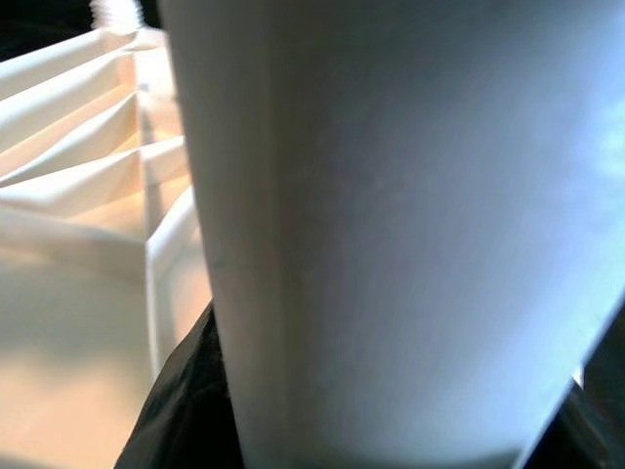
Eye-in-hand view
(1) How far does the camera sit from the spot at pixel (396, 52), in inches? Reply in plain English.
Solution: The estimated depth of the spot at pixel (396, 52) from the camera is 1.5 in.
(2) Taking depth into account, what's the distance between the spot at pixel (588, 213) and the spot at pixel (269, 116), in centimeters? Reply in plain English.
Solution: The segment joining the spot at pixel (588, 213) and the spot at pixel (269, 116) has a length of 3.9 cm.
